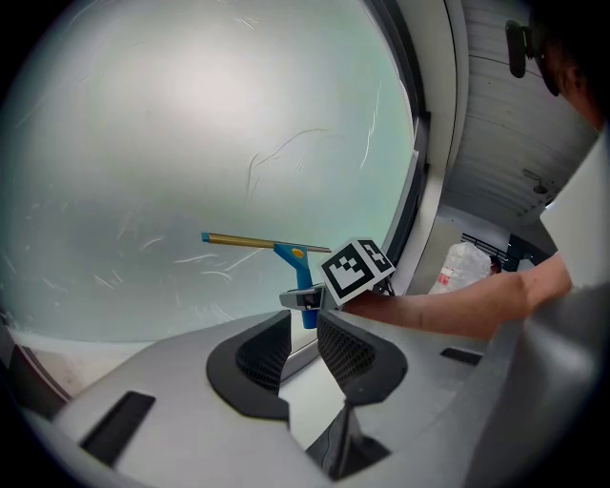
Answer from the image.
Which one is closer up, the spot at (433, 248) or the spot at (297, 273)?
Answer:
The nearer one is the spot at (297, 273).
What's the depth to the spot at (397, 128), in cm?
Answer:
Its depth is about 54.8 cm.
Compare the spot at (304, 181) with the spot at (415, 229): which one is closer to the camera?
Answer:
That would be the spot at (304, 181).
Which of the spot at (424, 229) and the spot at (352, 267) is at the greater distance from the camera?
Answer:
I think the spot at (424, 229).
The spot at (415, 229) is how far from the spot at (433, 248), in cm?
Answer:
approx 34.6 cm
How far do you reckon the spot at (297, 273) is from the spot at (397, 128), in cm?
Answer:
My estimate is 87.1 cm.
How far does the spot at (352, 267) sit from the spot at (424, 229), in cm?
Answer:
I get 209.3 cm.
